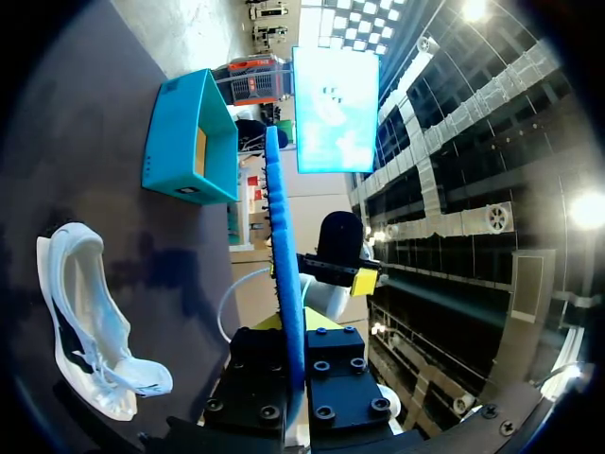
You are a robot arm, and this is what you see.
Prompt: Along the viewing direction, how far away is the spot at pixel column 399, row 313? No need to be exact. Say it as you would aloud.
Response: nineteen feet

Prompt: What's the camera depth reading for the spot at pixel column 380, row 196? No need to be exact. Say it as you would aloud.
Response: twenty-three feet

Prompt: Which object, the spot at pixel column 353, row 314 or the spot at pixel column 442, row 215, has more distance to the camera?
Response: the spot at pixel column 442, row 215

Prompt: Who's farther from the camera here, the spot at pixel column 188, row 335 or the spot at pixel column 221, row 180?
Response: the spot at pixel column 221, row 180

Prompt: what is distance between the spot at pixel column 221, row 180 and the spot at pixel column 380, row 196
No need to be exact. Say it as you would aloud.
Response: twenty-three feet

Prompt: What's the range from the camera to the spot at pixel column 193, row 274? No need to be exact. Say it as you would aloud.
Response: two feet

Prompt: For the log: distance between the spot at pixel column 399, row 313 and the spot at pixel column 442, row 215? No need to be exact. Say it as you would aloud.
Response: twelve feet

